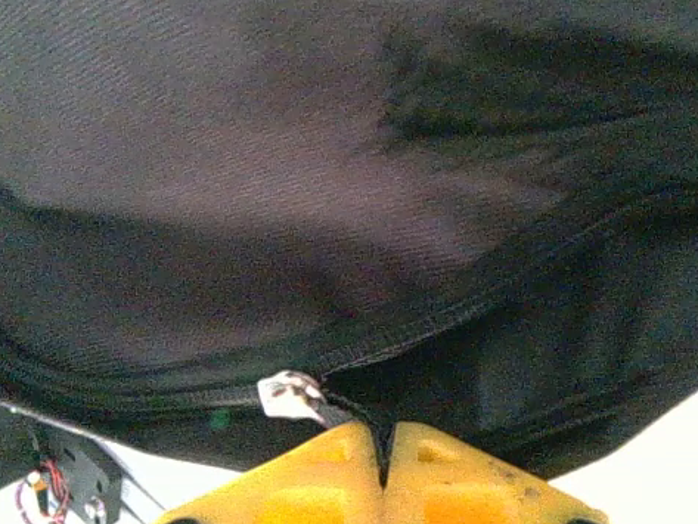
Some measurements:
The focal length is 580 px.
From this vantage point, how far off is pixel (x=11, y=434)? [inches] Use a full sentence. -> The camera is separated from pixel (x=11, y=434) by 16.7 inches.
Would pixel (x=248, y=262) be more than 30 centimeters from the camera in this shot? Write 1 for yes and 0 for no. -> 0
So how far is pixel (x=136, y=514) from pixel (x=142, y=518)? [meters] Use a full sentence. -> A straight line from pixel (x=136, y=514) to pixel (x=142, y=518) would be 0.006 meters long.
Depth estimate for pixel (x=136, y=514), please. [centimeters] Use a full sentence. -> Pixel (x=136, y=514) sits 40.8 centimeters from the camera.
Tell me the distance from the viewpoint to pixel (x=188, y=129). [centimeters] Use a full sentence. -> The z-distance from the camera to pixel (x=188, y=129) is 12.2 centimeters.
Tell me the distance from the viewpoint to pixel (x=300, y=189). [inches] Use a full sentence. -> In camera coordinates, pixel (x=300, y=189) has a depth of 4.6 inches.
